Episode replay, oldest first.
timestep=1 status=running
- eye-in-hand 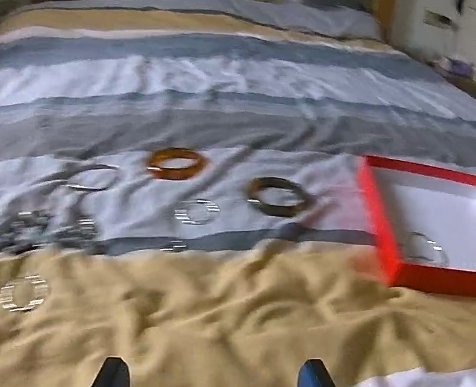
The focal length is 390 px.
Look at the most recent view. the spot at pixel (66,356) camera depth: 26.0 centimeters
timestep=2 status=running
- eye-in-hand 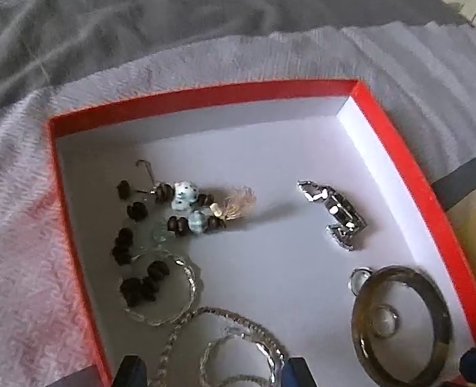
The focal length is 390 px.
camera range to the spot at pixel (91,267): 18.1 centimeters
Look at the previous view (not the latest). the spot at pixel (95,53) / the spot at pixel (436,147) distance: 93.8 centimeters
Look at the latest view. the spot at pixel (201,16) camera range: 31.8 centimeters
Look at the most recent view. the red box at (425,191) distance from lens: 22.4 centimeters
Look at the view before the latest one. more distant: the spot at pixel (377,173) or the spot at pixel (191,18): the spot at pixel (191,18)
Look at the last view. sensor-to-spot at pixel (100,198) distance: 20.2 centimeters
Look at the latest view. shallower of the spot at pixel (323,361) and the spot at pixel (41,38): the spot at pixel (323,361)
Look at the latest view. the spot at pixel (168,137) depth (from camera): 23.5 centimeters
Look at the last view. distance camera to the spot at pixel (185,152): 23.3 centimeters
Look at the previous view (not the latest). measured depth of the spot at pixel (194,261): 36.0 centimeters
